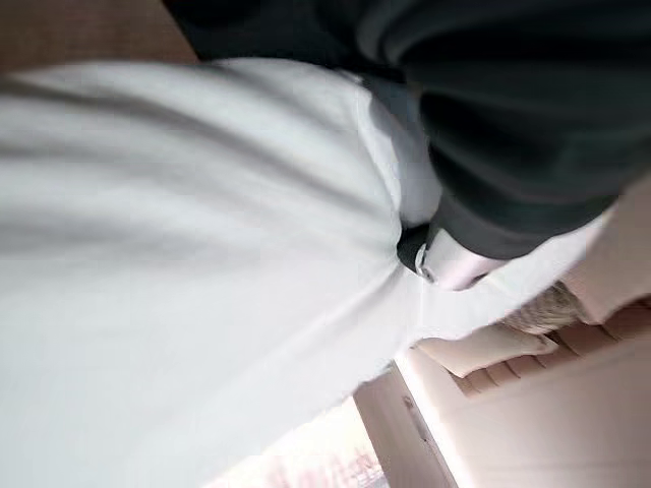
Where along the depth axis is the surface at (506,15), counting from the camera?
10.1 cm

What's the z-distance of the surface at (628,53) from the camera?
8.8 cm

what is distance between the surface at (628,53) and the surface at (506,15)
3.7 cm

